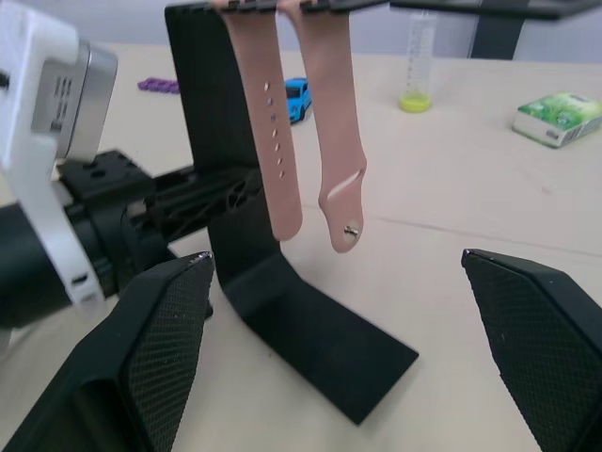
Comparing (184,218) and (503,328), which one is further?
(184,218)

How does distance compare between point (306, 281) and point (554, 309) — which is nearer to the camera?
point (554, 309)

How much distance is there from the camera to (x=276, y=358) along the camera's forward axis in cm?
22.1

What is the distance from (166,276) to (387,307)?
0.19 metres

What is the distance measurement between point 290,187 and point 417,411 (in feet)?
0.44

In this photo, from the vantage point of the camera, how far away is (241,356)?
8.75 inches

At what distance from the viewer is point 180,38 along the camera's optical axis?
152 millimetres

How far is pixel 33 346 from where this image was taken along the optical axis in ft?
0.77

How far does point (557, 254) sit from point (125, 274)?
0.932ft

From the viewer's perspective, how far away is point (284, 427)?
19.1 cm

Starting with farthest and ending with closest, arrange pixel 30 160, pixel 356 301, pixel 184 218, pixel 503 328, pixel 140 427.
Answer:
pixel 356 301 > pixel 184 218 > pixel 30 160 > pixel 503 328 > pixel 140 427

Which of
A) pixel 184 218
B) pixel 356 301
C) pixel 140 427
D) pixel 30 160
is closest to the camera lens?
pixel 140 427

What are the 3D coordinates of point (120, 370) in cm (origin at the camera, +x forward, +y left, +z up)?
(5.6, 2.8, -2.2)

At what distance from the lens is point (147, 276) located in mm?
78

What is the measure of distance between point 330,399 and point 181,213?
0.413 feet

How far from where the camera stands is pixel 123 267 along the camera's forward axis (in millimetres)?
147

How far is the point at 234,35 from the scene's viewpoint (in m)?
0.12

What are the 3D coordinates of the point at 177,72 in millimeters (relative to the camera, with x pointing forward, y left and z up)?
(162, 55, 66)

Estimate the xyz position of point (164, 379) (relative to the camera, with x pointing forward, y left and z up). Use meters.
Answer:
(0.069, 0.026, -0.029)

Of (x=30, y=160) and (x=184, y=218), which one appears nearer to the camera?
(x=30, y=160)

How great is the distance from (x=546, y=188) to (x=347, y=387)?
259mm

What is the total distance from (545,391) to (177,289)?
75 millimetres

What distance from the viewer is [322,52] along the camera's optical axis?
11.4 cm
